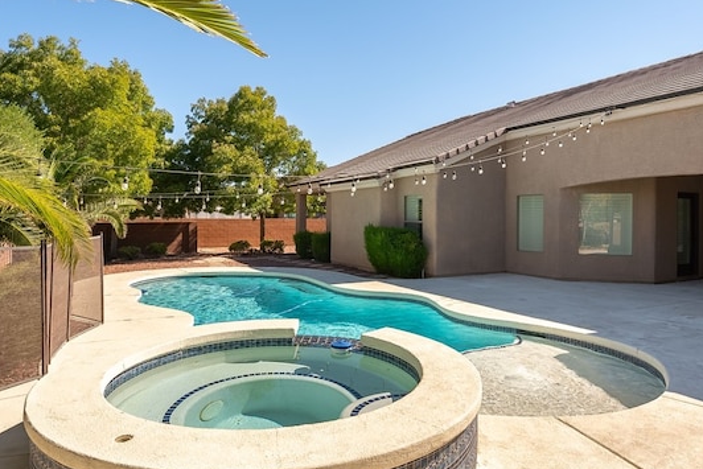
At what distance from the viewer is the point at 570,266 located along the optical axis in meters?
15.6

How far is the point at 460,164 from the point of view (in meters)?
16.0

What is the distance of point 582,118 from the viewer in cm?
1431

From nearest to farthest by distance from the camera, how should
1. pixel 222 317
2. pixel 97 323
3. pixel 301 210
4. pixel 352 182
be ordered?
pixel 97 323 → pixel 222 317 → pixel 352 182 → pixel 301 210

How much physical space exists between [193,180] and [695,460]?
81.7 feet

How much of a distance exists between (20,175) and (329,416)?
13.7 feet

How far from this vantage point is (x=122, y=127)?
19390 mm

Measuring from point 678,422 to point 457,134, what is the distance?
1688 centimetres

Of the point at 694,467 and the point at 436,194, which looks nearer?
the point at 694,467

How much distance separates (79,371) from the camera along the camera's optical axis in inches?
201

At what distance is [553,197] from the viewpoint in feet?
51.5

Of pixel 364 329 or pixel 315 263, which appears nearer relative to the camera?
pixel 364 329

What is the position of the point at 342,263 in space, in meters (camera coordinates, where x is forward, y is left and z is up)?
(21.06, 0.39, -1.27)

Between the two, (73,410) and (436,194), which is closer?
(73,410)

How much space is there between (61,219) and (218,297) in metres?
10.8

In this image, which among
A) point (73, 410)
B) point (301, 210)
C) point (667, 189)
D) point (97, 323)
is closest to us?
point (73, 410)

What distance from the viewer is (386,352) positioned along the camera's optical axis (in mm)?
6886

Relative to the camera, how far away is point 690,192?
52.4 ft

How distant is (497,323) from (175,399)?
6519 millimetres

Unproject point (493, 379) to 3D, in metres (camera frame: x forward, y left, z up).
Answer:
(7.23, -2.11, -2.15)

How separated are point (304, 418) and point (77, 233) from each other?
134 inches

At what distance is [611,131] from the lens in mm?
14039

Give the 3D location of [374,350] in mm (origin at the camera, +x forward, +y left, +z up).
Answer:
(7231, -342, -1740)
